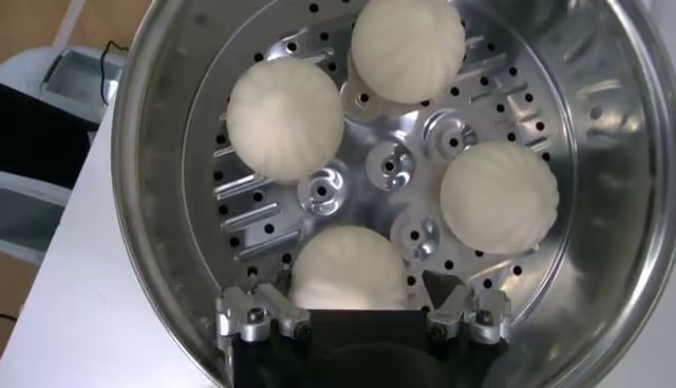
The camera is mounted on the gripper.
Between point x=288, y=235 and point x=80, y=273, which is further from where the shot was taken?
Point x=80, y=273

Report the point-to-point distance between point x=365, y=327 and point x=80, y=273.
35.5 cm

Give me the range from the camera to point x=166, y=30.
17.5 cm

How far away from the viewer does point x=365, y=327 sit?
15.5 cm

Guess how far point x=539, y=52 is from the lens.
24.6 cm

